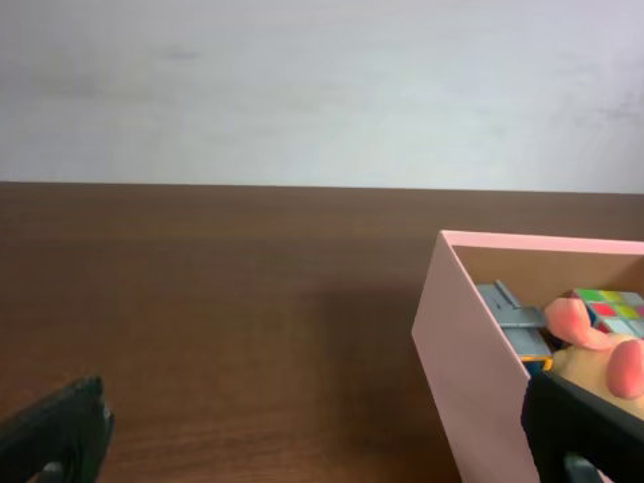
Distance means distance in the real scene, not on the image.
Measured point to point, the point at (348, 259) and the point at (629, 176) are 57.8 centimeters apart.
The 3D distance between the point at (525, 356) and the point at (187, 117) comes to 46.9 centimeters.
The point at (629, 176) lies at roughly 73.6 centimeters from the camera.
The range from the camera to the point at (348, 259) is 47.2 centimeters.
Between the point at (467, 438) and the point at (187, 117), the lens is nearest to the point at (467, 438).
